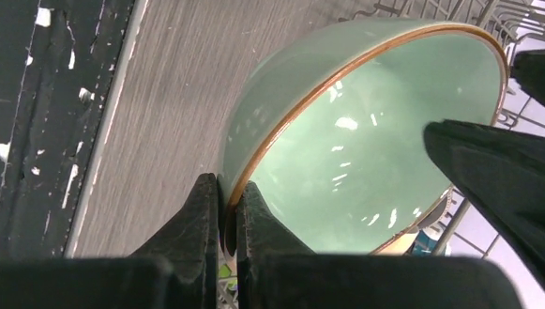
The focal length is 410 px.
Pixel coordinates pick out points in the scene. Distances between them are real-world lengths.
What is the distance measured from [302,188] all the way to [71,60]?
0.617ft

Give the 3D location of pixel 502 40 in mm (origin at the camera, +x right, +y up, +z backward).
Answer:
(370, 184, -677)

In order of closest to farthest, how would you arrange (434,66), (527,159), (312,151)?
(527,159) < (434,66) < (312,151)

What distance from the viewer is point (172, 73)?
0.324m

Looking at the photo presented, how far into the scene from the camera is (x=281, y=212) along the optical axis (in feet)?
0.585

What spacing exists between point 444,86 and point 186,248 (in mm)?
126

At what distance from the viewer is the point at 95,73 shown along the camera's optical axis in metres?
0.279

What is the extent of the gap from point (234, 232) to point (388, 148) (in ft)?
0.381

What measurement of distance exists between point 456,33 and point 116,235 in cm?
33.7

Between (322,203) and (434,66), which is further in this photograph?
(322,203)

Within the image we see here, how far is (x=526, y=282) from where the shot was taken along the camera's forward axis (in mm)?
733

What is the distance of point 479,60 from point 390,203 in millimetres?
77

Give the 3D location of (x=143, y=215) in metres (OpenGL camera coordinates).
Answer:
(-0.123, -0.058, -0.382)

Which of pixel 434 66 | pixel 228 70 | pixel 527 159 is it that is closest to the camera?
pixel 527 159

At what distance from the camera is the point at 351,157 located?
0.187 m

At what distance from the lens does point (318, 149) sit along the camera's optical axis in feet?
0.585

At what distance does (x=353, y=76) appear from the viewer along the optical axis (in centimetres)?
16.1

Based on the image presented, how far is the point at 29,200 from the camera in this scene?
11.55 inches

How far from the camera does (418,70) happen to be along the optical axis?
0.519 ft

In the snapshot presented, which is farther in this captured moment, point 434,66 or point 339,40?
point 434,66

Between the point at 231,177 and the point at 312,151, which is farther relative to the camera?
the point at 312,151

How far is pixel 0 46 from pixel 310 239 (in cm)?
21.3

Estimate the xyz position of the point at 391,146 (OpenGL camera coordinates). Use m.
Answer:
(0.053, 0.004, -0.187)
